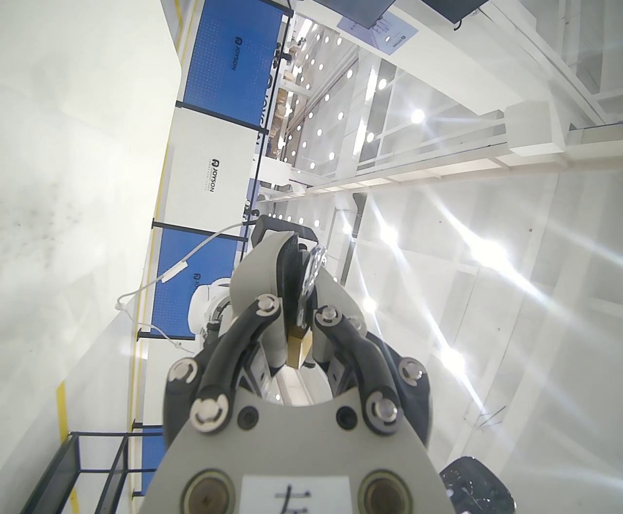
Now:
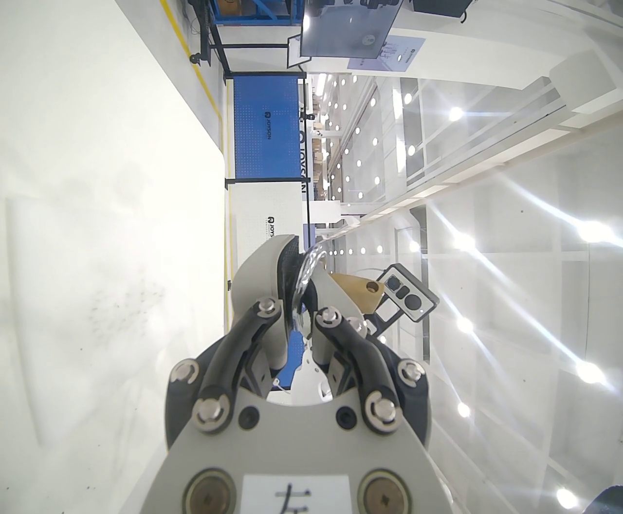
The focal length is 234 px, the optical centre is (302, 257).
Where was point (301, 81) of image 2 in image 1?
[285, 18]
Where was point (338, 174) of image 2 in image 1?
[295, 137]
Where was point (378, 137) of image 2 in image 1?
[344, 113]
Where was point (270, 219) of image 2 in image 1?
[215, 162]
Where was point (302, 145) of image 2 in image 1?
[267, 91]
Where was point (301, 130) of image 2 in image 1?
[270, 74]
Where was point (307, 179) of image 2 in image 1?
[265, 131]
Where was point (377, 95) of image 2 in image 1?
[355, 68]
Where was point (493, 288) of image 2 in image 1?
[399, 280]
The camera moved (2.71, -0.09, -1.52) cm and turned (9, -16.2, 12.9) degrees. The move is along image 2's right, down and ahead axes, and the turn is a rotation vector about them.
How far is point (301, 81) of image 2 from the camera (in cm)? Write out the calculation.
Same point in image 1: (285, 18)
Lens distortion: too large to triangulate
Depth ≈ 306.5 cm
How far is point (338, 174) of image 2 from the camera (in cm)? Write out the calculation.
Same point in image 1: (295, 137)
Lens distortion: small
Corrected for the turn = (295, 137) rotated by (-9, 16.2, -12.9) degrees = (338, 176)
Disparity in y = 176 − 174 = 2 px, too small to triangulate
Depth ≈ 853.2 cm
